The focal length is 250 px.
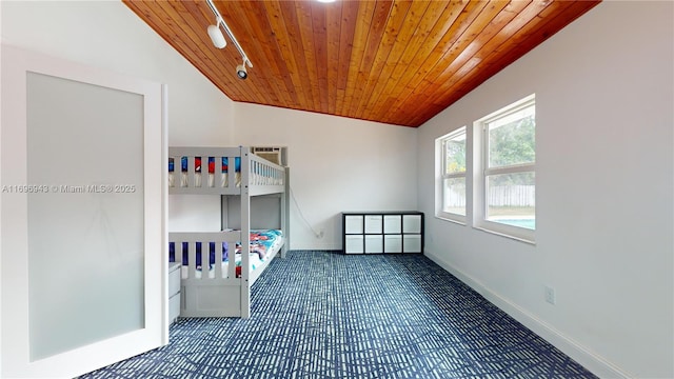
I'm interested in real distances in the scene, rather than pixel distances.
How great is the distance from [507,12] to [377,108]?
84.0 inches

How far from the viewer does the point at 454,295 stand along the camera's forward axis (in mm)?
2436

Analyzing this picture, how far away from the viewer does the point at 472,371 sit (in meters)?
1.44

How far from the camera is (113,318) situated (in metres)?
1.53

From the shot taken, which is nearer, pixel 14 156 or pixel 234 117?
pixel 14 156

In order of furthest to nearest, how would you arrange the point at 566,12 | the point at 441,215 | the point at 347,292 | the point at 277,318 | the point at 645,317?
the point at 441,215 → the point at 347,292 → the point at 277,318 → the point at 566,12 → the point at 645,317

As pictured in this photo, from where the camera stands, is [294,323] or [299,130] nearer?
[294,323]

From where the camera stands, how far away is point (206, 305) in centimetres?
202

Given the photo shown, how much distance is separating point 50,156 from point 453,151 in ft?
12.5

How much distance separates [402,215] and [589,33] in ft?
9.44

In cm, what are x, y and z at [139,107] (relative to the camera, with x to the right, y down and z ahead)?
(-128, -53, 161)

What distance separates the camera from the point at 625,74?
128 centimetres

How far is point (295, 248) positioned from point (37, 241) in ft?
10.1

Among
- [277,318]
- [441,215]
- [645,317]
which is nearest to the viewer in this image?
[645,317]

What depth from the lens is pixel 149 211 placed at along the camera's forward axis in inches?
63.6

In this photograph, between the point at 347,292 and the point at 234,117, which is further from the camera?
the point at 234,117

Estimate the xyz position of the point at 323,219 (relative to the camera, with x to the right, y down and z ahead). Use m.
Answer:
(-0.22, 0.51, 4.19)

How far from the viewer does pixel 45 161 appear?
1345 mm

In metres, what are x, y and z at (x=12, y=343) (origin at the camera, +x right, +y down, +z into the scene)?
(-1.62, 0.77, 1.24)

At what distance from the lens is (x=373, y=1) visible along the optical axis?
154 centimetres

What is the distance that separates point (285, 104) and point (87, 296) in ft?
10.7

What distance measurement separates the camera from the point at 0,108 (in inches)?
47.6

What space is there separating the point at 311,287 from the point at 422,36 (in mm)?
2491
